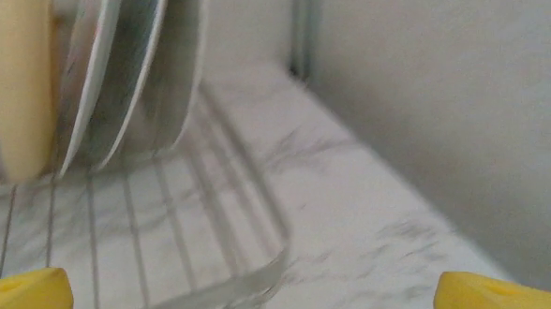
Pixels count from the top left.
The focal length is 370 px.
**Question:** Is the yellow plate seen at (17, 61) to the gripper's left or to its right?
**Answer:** Left

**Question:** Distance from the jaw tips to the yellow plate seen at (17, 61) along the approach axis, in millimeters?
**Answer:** Approx. 167mm

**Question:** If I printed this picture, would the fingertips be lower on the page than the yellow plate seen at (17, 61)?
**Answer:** Yes

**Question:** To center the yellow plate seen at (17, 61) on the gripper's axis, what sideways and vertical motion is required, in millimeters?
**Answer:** Left by 154mm; up by 24mm

